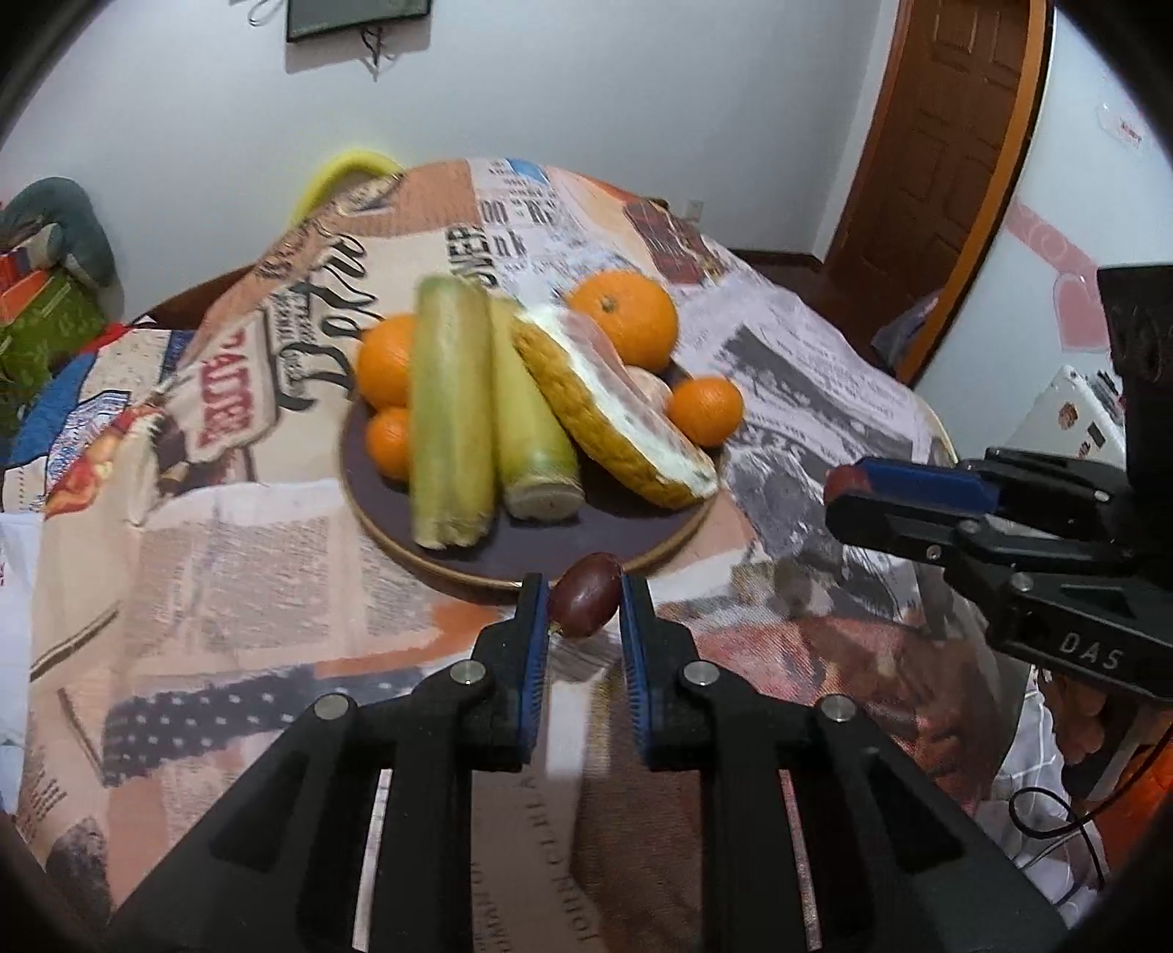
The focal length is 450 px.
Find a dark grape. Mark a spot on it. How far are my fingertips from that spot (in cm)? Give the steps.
Where the fingertips would meet: at (587, 590), depth ≈ 13.1 cm
Dark grape: at (583, 603), depth ≈ 11.1 cm
Forward = object depth - fingertip depth = 11.1 - 13.1 = -2.0 cm
Right of the fingertips ≈ -0.1 cm
Down from the fingertips ≈ -0.2 cm
Distance = √(forward² + right² + down²) = √((-2.0)² + (-0.1)² + (-0.2)²) = 2.0 cm
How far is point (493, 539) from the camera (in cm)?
18.5
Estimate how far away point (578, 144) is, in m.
1.208
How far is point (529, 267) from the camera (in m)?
0.397
